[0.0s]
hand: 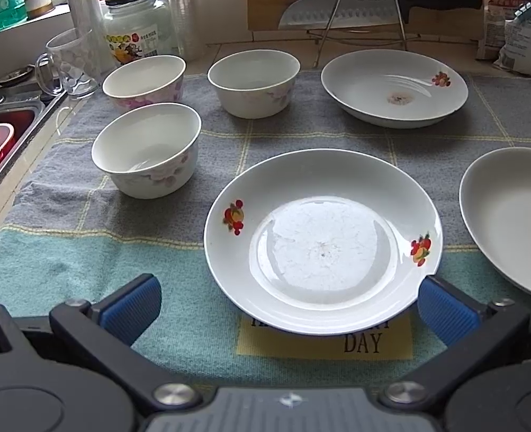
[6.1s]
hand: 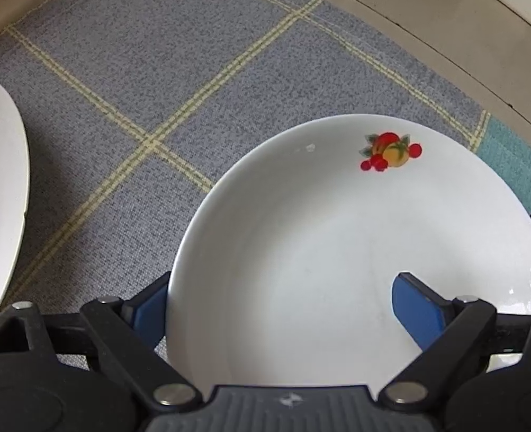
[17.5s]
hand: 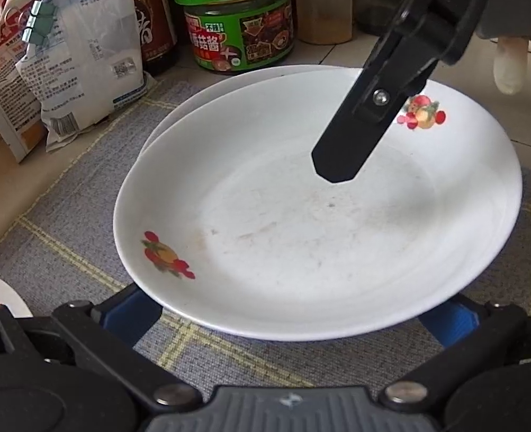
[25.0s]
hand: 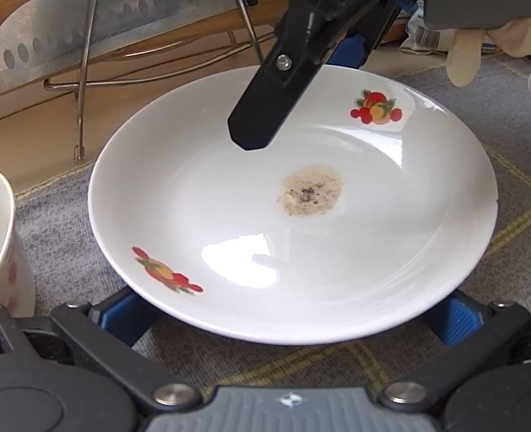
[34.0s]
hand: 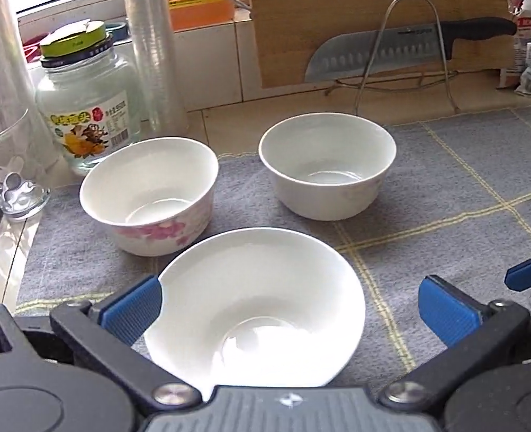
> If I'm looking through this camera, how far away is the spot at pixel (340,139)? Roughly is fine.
34 centimetres
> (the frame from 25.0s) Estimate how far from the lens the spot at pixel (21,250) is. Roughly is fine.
13 centimetres
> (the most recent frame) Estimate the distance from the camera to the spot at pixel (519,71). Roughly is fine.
47 centimetres
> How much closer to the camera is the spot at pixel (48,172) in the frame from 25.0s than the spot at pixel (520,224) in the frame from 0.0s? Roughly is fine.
8 centimetres
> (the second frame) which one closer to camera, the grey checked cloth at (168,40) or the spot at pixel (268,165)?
the spot at pixel (268,165)
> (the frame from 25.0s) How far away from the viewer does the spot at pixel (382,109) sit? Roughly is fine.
19 centimetres
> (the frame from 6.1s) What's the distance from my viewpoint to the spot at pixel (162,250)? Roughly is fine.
19 centimetres
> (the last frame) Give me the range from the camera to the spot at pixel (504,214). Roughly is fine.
30 centimetres
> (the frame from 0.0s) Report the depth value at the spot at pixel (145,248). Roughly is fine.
33 centimetres
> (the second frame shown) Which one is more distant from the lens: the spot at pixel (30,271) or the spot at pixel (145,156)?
the spot at pixel (145,156)
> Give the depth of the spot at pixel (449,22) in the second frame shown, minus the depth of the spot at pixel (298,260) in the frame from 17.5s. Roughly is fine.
13 centimetres
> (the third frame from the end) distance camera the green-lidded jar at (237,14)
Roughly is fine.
28 centimetres
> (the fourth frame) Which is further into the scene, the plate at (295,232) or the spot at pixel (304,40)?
the plate at (295,232)
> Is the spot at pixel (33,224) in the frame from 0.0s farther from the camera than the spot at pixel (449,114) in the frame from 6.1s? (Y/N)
Y
